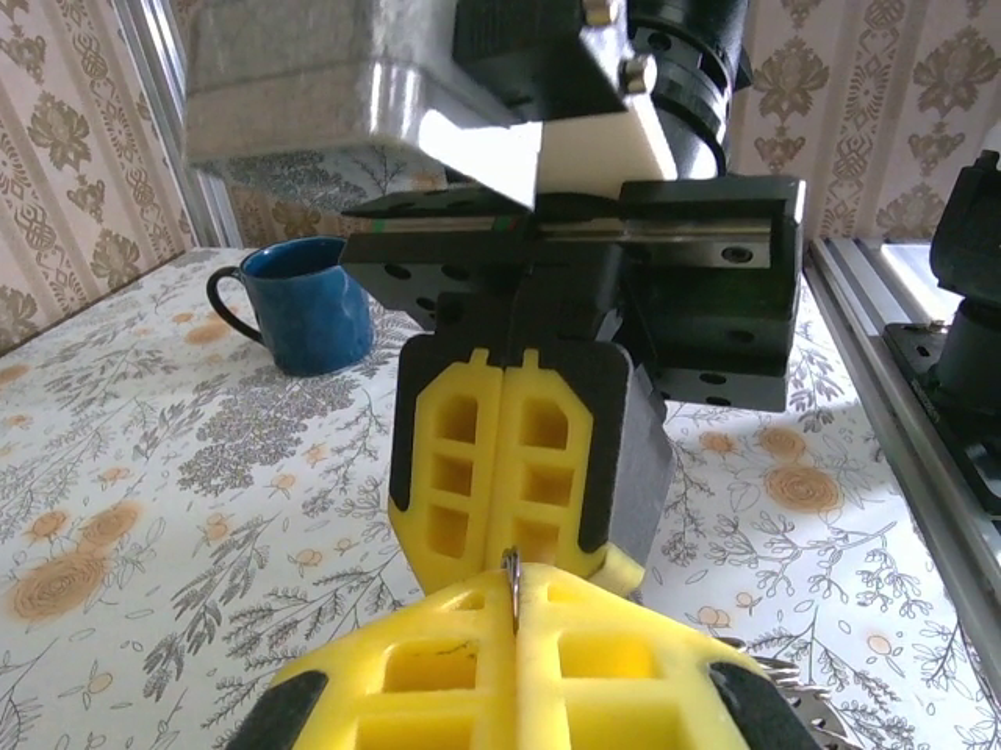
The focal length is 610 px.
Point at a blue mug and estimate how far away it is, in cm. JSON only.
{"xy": [310, 308], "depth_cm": 43.8}
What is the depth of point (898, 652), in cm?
25.2
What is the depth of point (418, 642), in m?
0.07
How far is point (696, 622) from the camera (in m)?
0.27
